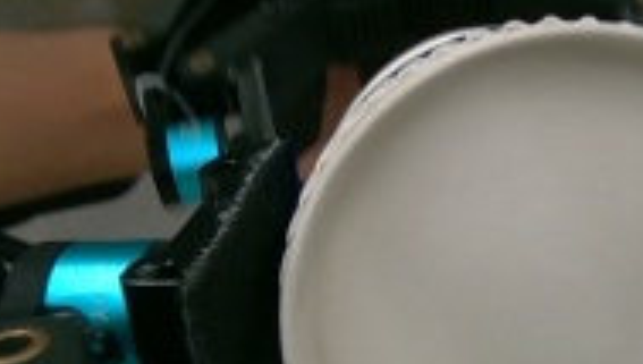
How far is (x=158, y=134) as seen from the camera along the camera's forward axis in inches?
6.84

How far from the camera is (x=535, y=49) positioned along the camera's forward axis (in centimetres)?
7.3

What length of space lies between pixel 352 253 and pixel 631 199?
30 mm

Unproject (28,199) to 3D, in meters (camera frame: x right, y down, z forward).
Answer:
(-0.155, 0.010, 0.442)

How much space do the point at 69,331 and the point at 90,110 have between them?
33.0 cm

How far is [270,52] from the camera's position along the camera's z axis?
0.558ft

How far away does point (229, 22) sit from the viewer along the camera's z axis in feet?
0.58

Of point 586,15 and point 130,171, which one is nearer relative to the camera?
point 586,15

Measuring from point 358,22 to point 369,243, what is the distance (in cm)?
12.2

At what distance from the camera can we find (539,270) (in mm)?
76

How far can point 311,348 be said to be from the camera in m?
0.08

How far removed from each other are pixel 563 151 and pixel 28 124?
14.14 inches

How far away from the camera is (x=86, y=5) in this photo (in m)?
2.22

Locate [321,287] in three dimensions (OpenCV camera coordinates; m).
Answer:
(0.000, 0.011, 0.080)

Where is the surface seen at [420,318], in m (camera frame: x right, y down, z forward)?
(0.011, 0.015, 0.079)

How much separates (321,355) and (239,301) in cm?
1.3

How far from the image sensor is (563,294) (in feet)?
0.25

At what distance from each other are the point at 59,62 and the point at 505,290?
0.35 meters

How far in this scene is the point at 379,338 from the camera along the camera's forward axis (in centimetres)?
8.0
